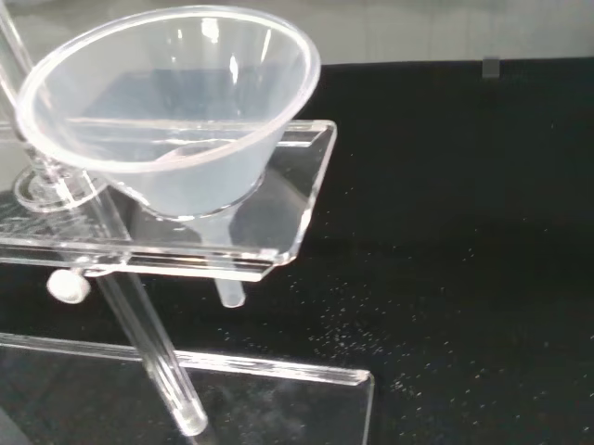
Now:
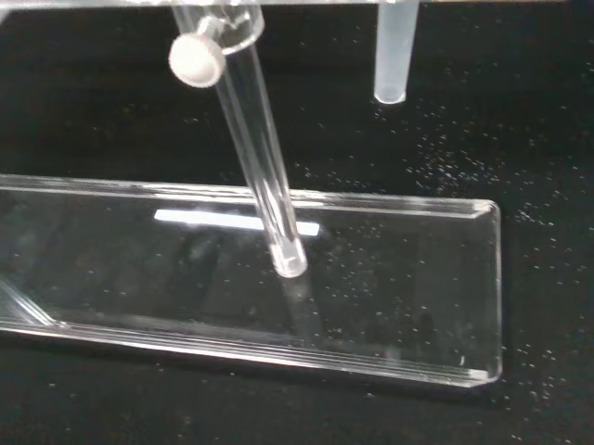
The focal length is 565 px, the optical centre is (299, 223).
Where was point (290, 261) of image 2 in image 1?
[191, 421]
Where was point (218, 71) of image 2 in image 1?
[81, 295]
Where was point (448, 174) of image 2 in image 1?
[342, 344]
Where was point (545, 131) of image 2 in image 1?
[426, 308]
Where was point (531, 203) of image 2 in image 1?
[406, 374]
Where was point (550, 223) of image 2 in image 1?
[419, 393]
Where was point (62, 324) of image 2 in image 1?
out of view
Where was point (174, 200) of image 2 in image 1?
[108, 359]
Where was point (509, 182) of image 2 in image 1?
[390, 353]
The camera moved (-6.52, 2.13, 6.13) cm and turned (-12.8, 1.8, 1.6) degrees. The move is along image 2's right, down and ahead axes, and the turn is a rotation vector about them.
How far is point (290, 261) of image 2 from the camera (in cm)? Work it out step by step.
Same point in image 1: (191, 421)
Lens distortion: small
Corrected for the turn = (191, 421) rotated by (12.8, -1.8, -1.6) degrees = (182, 291)
Parallax in x = 182 - 290 = -108 px
Pixels from centre = 182 - 299 = -117 px
Depth = (focal length · move right - pixels from centre · move ahead) / parallax = (565 · (-6.52) - (-117) · 6.13) / (-108) = (-3683.8 - (-717.21)) / (-108) = -2966.59 / (-108) = 27.5 cm
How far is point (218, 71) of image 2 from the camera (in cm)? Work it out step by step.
Same point in image 1: (81, 295)
Lens distortion: small
Corrected for the turn = (81, 295) rotated by (12.8, -1.8, -1.6) degrees = (62, 175)
Parallax in x = 62 - 218 = -156 px
Pixels from centre = 62 - 299 = -237 px
Depth = (focal length · move right - pixels from centre · move ahead) / parallax = (565 · (-6.52) - (-237) · 6.13) / (-156) = (-3683.8 - (-1452.81)) / (-156) = -2230.99 / (-156) = 14.3 cm
